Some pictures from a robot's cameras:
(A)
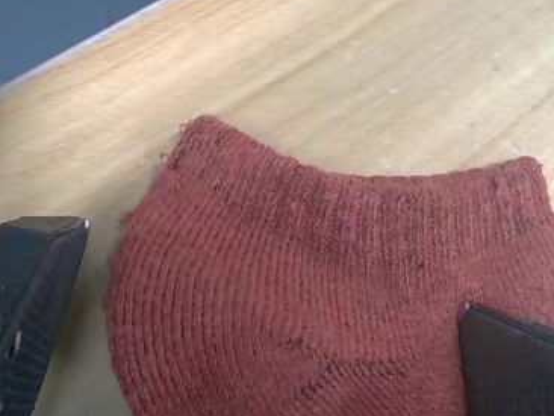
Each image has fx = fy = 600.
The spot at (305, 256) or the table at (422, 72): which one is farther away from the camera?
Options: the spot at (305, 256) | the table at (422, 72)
the table at (422, 72)

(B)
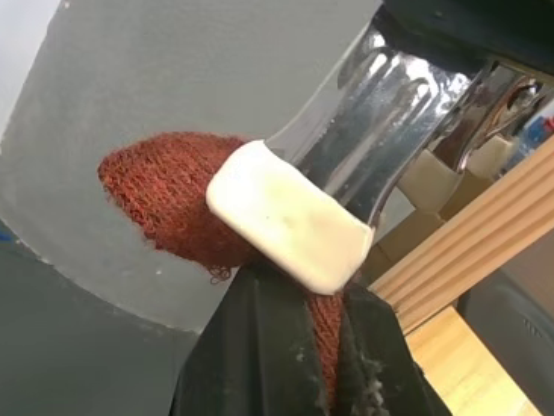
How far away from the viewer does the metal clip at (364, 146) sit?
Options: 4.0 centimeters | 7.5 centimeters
7.5 centimeters

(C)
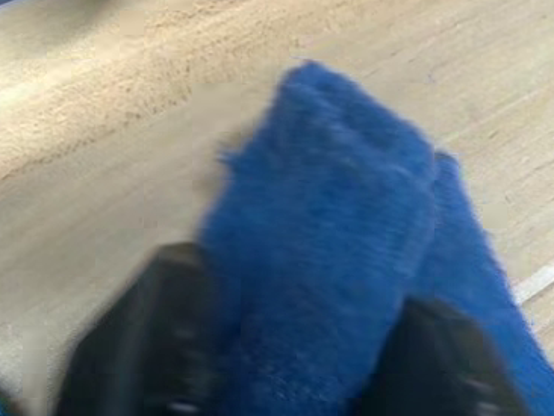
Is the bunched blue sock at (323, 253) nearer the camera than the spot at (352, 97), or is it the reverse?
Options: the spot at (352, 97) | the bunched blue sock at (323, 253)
the bunched blue sock at (323, 253)

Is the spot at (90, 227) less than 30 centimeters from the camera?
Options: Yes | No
Yes

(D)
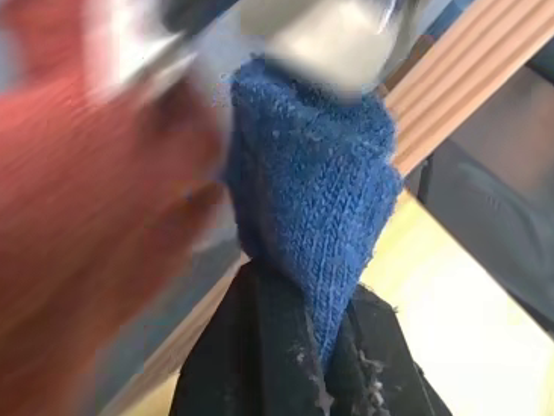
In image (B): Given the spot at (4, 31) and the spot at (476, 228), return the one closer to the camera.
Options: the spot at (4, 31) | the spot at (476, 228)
the spot at (476, 228)

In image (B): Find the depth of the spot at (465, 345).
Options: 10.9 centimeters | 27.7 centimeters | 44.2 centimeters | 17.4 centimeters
44.2 centimeters

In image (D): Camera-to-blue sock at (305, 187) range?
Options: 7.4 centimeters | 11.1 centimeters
7.4 centimeters

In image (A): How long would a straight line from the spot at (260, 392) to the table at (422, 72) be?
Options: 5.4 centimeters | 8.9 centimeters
8.9 centimeters

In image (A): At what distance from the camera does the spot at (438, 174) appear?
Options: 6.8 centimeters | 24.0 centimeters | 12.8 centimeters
12.8 centimeters

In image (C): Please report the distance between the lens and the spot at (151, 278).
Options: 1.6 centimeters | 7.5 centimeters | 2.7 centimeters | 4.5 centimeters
7.5 centimeters

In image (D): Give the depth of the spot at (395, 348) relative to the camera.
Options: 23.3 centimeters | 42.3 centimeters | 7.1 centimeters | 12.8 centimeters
7.1 centimeters

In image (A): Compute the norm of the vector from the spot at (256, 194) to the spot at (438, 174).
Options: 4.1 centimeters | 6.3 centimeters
4.1 centimeters

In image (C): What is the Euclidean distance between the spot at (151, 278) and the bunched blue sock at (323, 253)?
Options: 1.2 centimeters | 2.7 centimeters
2.7 centimeters

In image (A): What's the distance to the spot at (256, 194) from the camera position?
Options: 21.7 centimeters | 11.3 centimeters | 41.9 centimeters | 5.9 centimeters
11.3 centimeters

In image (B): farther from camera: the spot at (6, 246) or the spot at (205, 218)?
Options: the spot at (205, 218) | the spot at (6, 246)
the spot at (6, 246)

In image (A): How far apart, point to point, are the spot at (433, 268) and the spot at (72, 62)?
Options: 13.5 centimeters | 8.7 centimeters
8.7 centimeters

